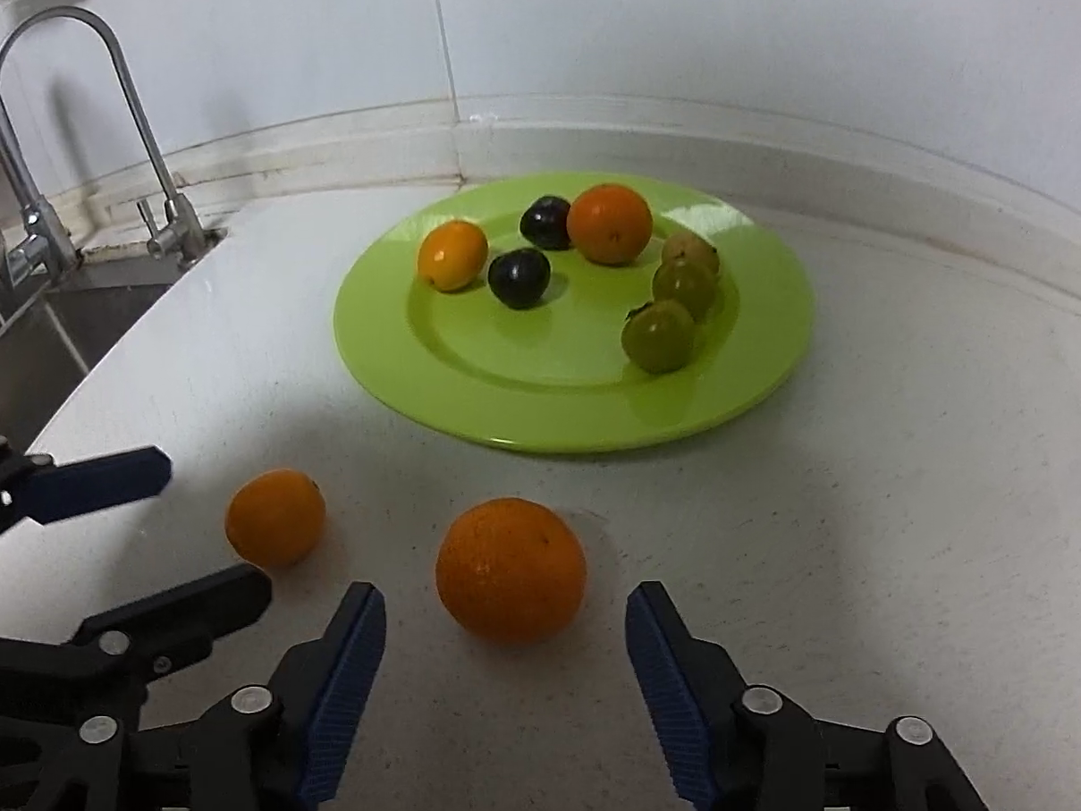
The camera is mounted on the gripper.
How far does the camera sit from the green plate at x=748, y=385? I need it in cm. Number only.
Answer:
18
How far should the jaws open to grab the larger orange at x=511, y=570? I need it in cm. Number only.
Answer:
4
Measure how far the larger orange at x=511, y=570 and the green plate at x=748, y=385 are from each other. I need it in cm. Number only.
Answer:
11
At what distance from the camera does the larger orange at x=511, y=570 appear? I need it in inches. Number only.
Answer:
5
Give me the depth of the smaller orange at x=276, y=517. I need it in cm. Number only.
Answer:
16
